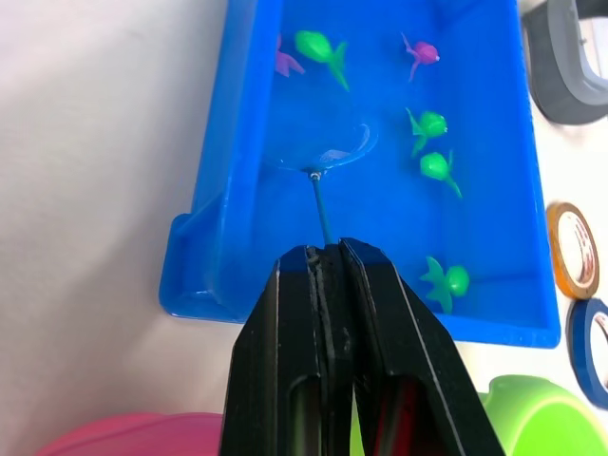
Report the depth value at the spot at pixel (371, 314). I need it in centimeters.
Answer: 6.4 cm
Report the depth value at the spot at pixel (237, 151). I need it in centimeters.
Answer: 12.6 cm
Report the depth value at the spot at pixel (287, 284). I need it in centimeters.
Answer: 7.0 cm
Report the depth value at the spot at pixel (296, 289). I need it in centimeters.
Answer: 6.9 cm
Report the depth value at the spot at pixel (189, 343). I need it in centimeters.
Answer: 16.9 cm
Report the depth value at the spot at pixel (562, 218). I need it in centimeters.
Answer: 38.4 cm
